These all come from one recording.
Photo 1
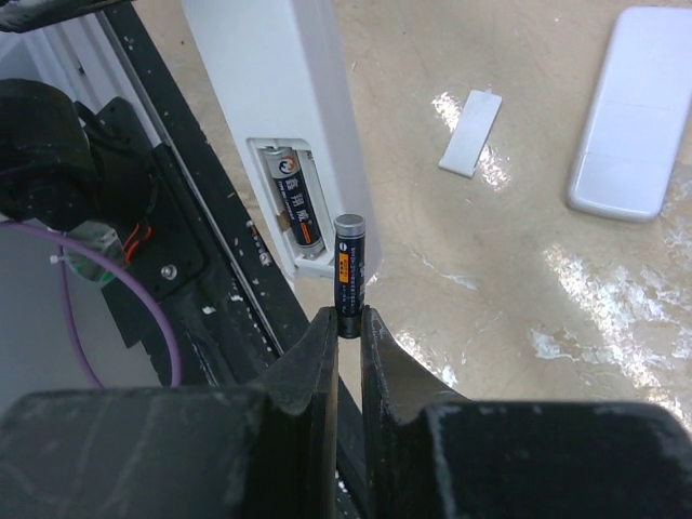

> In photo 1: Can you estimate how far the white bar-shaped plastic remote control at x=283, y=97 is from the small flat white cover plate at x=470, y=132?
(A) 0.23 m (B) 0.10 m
(A) 0.23 m
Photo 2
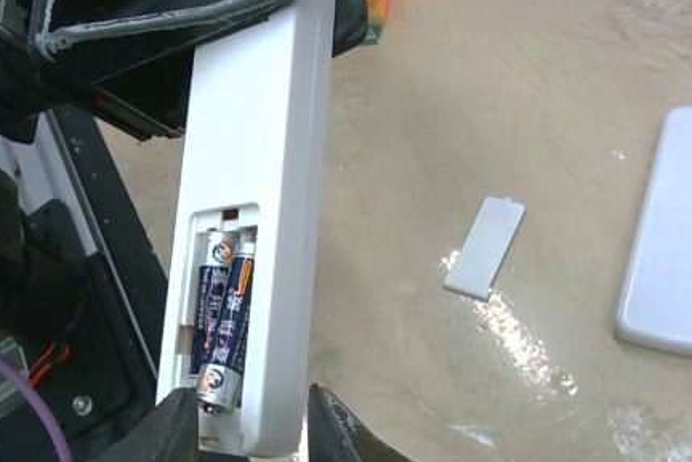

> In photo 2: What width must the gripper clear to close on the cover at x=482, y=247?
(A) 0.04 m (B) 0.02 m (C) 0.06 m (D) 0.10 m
(B) 0.02 m
